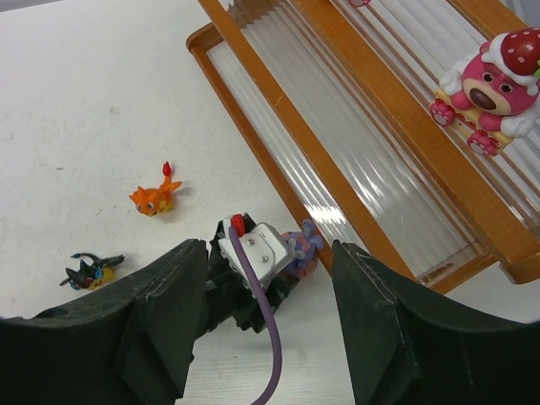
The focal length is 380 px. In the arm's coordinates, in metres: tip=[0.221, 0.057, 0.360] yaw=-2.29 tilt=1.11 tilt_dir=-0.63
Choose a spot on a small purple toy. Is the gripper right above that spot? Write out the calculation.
Small purple toy: pixel (303, 242)
Where the gripper would land: (310, 250)
Offset right in the image ~ -0.008 m
Offset up in the image ~ 0.010 m
Image right, in the arm's axes = (cos(yaw), sin(yaw)) = (cos(-2.29), sin(-2.29)) = (-0.659, -0.752)
Image up, in the arm's axes = (-sin(yaw), cos(yaw)) = (0.752, -0.659)
Move = offset right * image right + offset up * image up = -0.008 * (-0.659, -0.752) + 0.010 * (0.752, -0.659) = (0.013, -0.001) m
Goal = tip + move = (0.221, 0.057) + (0.013, -0.001) = (0.234, 0.056) m
Distance to move = sqrt(0.013**2 + (-0.001)**2) = 0.013 m
Lined up (within 0.02 m)? 0.013 < 0.02, so yes
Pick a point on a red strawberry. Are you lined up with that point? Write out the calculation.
Red strawberry: pixel (524, 47)
Where the gripper would land: (310, 250)
Offset right in the image ~ 0.111 m
Offset up in the image ~ 0.073 m
Image right, in the arm's axes = (cos(yaw), sin(yaw)) = (cos(-2.29), sin(-2.29)) = (-0.659, -0.752)
Image up, in the arm's axes = (-sin(yaw), cos(yaw)) = (0.752, -0.659)
Move = offset right * image right + offset up * image up = 0.111 * (-0.659, -0.752) + 0.073 * (0.752, -0.659) = (-0.018, -0.132) m
Goal = tip + move = (0.221, 0.057) + (-0.018, -0.132) = (0.203, -0.075) m
Distance to move = sqrt((-0.018)**2 + (-0.132)**2) = 0.133 m
Lined up (within 0.02 m)? 0.133 >= 0.02, so no
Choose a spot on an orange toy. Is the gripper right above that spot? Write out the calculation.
Orange toy: pixel (151, 202)
Where the gripper would land: (310, 250)
Offset right in the image ~ -0.209 m
Offset up in the image ~ 0.063 m
Image right, in the arm's axes = (cos(yaw), sin(yaw)) = (cos(-2.29), sin(-2.29)) = (-0.659, -0.752)
Image up, in the arm's axes = (-sin(yaw), cos(yaw)) = (0.752, -0.659)
Move = offset right * image right + offset up * image up = -0.209 * (-0.659, -0.752) + 0.063 * (0.752, -0.659) = (0.185, 0.116) m
Goal = tip + move = (0.221, 0.057) + (0.185, 0.116) = (0.406, 0.173) m
Distance to move = sqrt(0.185**2 + 0.116**2) = 0.218 m
Lined up (within 0.02 m)? 0.218 >= 0.02, so no
